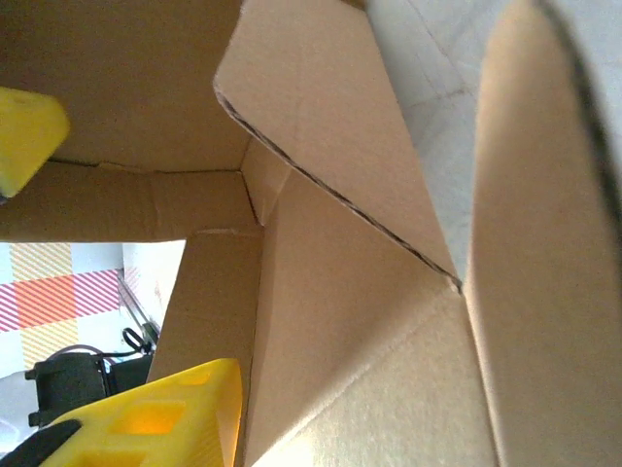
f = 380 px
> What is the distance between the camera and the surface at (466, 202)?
~14 cm
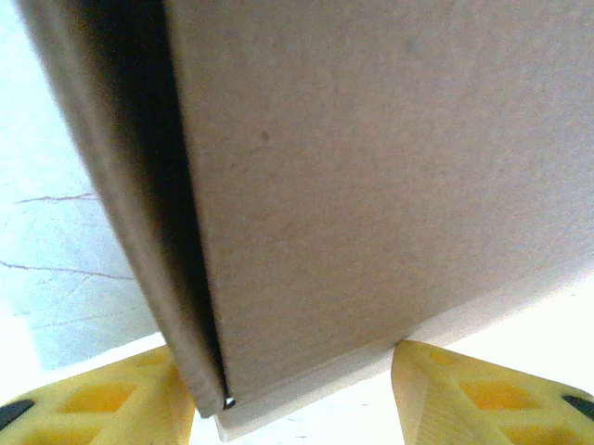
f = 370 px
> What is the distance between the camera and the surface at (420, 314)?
~8 cm
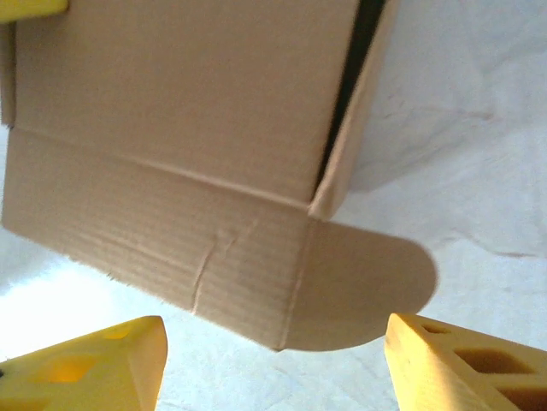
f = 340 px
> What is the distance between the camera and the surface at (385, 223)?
~14 cm
